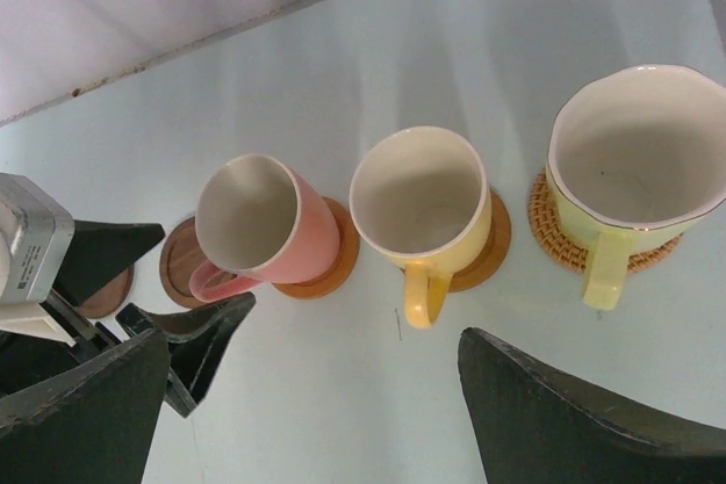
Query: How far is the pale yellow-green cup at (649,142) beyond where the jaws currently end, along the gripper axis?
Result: 15.9 cm
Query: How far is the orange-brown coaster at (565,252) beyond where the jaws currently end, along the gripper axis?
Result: 15.4 cm
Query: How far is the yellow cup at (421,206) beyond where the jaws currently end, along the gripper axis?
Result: 19.1 cm
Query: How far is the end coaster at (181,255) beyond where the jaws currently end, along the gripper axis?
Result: 24.0 cm
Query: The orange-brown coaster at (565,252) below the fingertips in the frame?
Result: no
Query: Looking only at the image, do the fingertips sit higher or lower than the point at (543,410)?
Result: higher
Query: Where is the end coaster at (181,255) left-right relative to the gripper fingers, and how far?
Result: left 12.7 cm
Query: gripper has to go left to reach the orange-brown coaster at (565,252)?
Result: no
